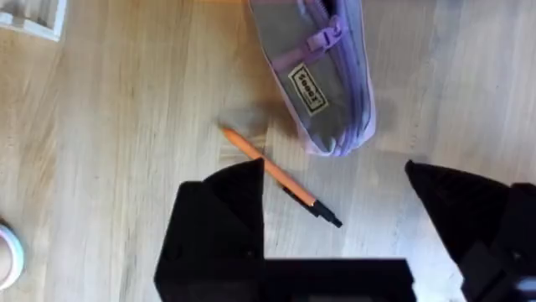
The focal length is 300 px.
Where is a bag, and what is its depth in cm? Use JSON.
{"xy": [310, 29], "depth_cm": 22.5}
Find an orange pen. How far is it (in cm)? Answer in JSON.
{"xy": [302, 196], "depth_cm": 29.7}
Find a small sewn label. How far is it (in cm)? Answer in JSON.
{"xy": [307, 89], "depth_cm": 24.2}
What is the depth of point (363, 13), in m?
0.286
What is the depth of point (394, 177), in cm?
29.4
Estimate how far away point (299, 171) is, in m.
0.305
